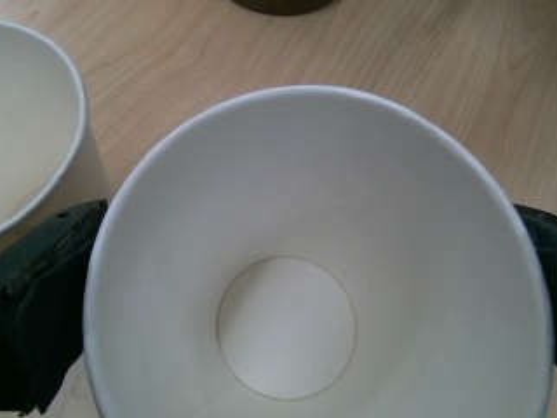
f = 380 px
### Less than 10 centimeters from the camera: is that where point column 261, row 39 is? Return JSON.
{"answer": false}

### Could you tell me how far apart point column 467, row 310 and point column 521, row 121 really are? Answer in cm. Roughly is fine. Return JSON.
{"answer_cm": 22}

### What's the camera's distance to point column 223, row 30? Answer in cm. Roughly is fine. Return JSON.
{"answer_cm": 25}

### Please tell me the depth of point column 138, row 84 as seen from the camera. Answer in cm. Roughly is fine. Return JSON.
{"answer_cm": 22}

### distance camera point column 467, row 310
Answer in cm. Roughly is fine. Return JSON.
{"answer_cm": 8}

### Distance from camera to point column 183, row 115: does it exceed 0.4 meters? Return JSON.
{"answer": false}

